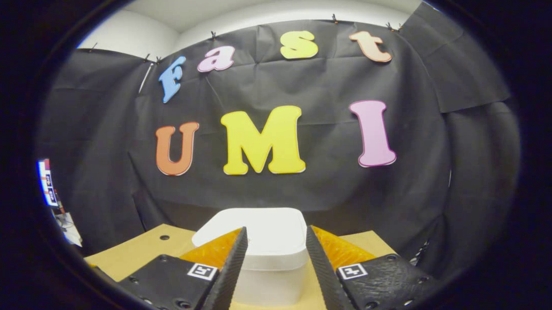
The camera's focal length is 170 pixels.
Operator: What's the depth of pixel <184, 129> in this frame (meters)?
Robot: 0.739 meters
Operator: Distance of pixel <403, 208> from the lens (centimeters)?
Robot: 52.4 centimeters
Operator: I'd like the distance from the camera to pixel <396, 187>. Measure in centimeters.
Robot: 53.5 centimeters
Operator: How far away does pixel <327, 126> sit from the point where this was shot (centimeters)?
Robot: 61.5 centimeters
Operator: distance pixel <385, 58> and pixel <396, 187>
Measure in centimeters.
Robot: 69.6 centimeters
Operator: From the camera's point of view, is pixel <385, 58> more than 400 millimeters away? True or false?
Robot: true
